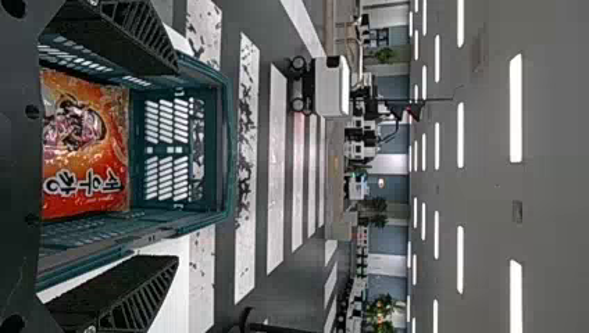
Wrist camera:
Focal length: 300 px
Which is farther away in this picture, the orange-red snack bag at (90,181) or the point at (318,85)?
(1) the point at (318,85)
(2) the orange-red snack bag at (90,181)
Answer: (1)
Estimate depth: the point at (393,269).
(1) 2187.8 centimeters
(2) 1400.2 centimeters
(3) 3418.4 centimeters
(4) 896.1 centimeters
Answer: (2)
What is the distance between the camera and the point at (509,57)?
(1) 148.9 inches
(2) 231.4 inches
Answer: (1)
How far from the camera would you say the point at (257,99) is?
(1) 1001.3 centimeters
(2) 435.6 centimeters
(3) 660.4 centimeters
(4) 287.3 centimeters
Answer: (4)
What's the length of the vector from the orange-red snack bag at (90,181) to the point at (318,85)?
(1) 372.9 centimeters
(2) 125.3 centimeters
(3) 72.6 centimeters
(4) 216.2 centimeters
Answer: (1)
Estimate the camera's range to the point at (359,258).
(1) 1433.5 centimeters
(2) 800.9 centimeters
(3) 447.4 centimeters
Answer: (1)
